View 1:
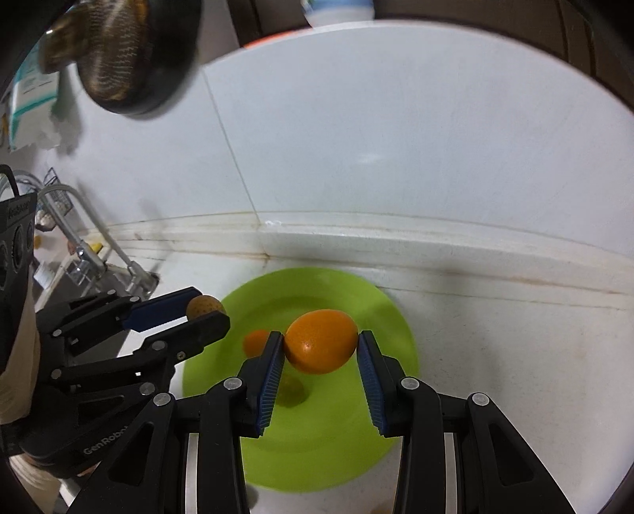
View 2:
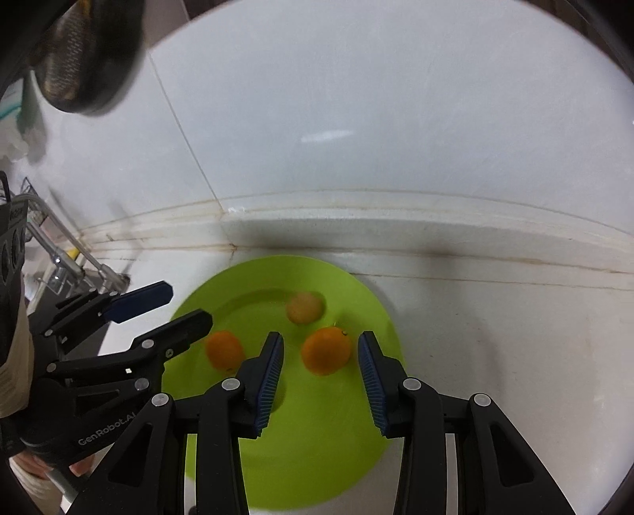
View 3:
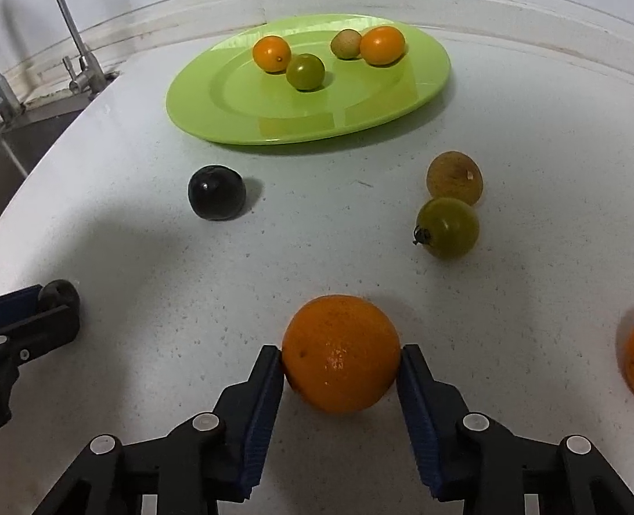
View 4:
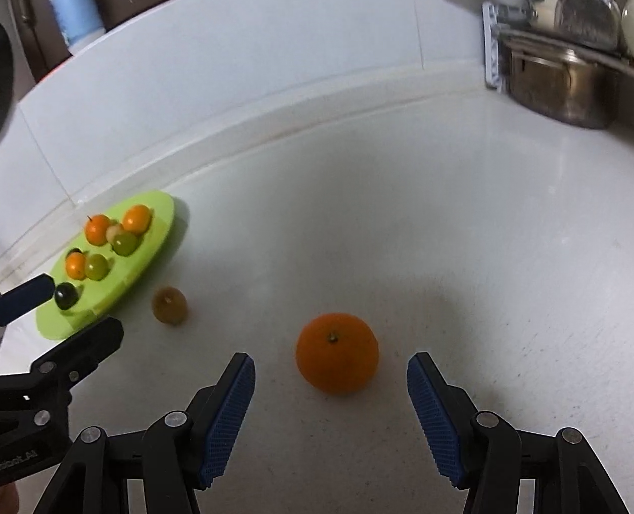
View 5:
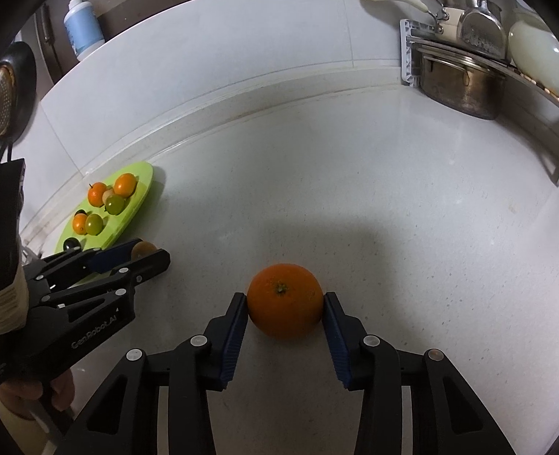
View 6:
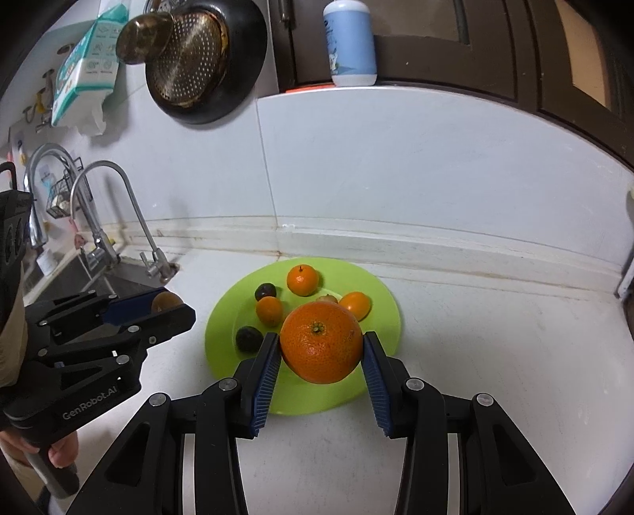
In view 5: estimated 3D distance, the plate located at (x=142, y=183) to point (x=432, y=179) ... 0.339 metres
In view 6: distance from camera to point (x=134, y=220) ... 0.487 metres
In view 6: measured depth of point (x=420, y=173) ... 0.271 metres
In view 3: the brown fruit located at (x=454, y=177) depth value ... 0.155 metres
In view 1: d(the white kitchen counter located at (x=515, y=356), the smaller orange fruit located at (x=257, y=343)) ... 0.248 metres
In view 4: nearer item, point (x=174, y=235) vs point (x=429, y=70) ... point (x=174, y=235)
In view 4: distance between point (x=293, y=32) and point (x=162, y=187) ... 0.280 metres
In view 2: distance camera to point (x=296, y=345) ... 0.192 metres
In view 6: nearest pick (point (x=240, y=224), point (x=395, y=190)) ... point (x=395, y=190)
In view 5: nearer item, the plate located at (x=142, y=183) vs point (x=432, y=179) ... point (x=432, y=179)
